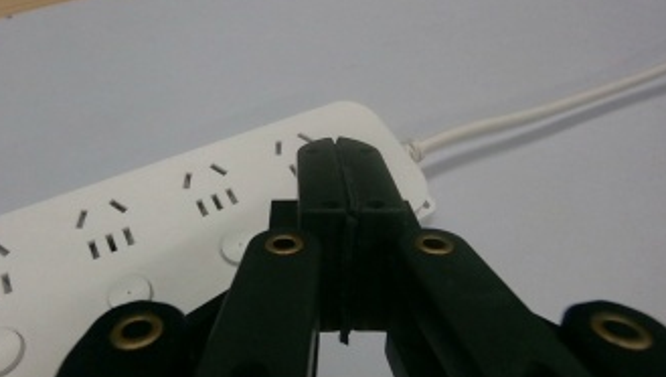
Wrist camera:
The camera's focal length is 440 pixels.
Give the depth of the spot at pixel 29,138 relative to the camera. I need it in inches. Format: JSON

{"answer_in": 8.4}

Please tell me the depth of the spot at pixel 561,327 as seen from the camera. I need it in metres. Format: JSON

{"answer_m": 0.066}

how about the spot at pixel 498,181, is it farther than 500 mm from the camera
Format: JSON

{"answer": false}

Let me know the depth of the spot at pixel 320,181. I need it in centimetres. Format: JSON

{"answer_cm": 9.5}

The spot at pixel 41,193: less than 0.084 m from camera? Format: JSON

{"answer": false}

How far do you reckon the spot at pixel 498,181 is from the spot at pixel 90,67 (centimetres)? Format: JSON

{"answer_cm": 24.2}

